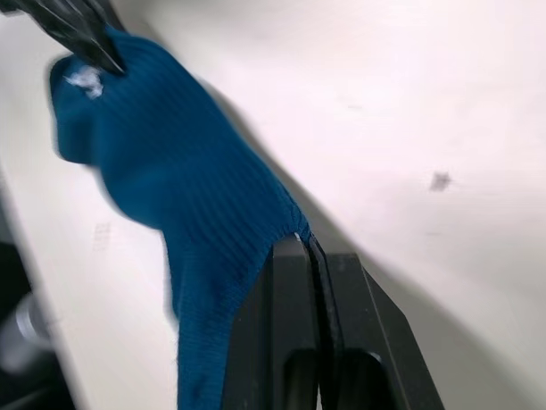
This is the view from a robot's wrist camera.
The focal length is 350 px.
Input: Tell me the distance from the viewpoint to the spot at (x=376, y=252). I need it in cm. Return JSON.
Output: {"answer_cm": 10.7}
Input: Can you tell how far the spot at (x=490, y=349) is from the camera in cm? Return JSON.
Output: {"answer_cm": 8.8}
Input: How much more remote from the camera is the spot at (x=185, y=105) than the spot at (x=209, y=303) in cm? Return JSON.
Output: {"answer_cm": 3.1}
Input: Next: the spot at (x=210, y=154) or the spot at (x=402, y=341), which is closer to the camera? Return JSON.
Output: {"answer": "spot at (x=402, y=341)"}
Input: If I'm looking through this camera, how far away is the spot at (x=125, y=158) in cm? Return JSON.
Output: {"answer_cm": 14.5}
Input: What's the straight distance from the spot at (x=210, y=154) over to the spot at (x=125, y=158) in cm? Return JSON.
Output: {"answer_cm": 4.1}
